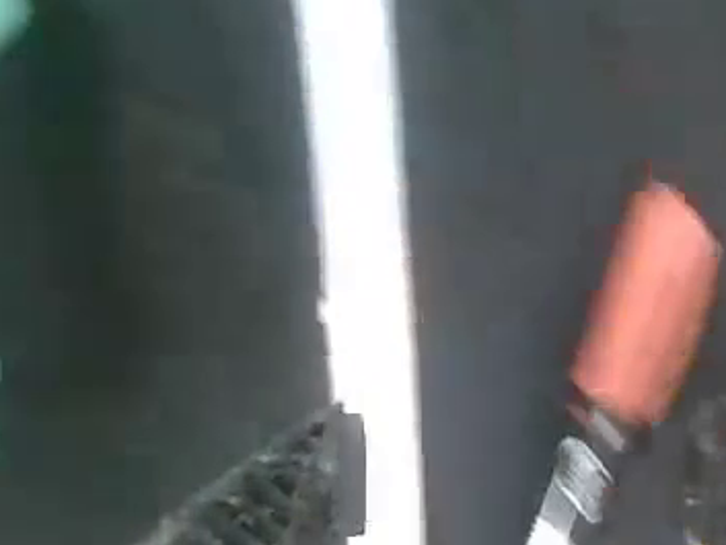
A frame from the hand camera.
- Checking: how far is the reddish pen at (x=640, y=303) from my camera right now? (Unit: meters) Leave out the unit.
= 0.177
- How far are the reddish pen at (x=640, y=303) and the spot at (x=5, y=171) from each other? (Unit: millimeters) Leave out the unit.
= 123
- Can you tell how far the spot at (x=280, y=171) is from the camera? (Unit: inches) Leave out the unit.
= 7.2
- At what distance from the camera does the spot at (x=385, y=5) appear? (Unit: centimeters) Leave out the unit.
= 18.0
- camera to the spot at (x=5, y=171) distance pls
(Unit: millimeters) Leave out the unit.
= 183
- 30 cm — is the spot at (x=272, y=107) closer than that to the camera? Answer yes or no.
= yes
